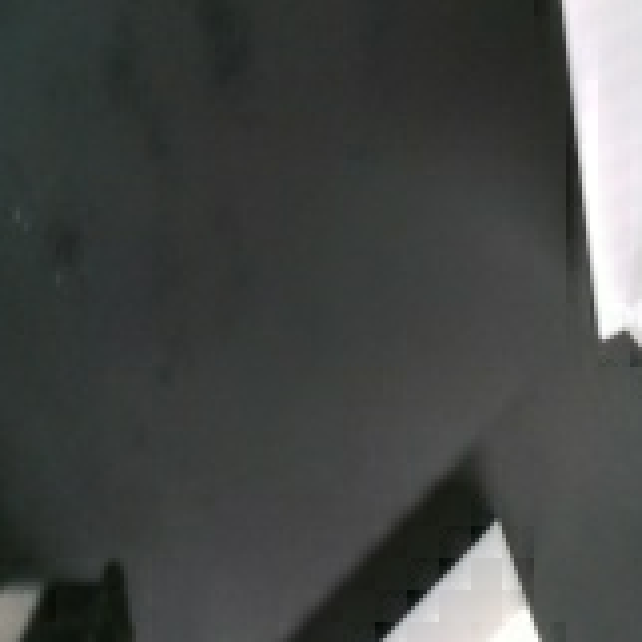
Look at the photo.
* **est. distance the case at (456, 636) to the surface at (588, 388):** 6.4 centimetres
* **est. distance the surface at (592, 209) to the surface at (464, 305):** 4.3 centimetres
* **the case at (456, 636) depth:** 19.9 centimetres
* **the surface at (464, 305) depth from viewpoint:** 20.2 centimetres
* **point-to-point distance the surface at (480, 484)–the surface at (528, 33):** 8.5 centimetres
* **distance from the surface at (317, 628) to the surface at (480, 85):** 11.6 centimetres
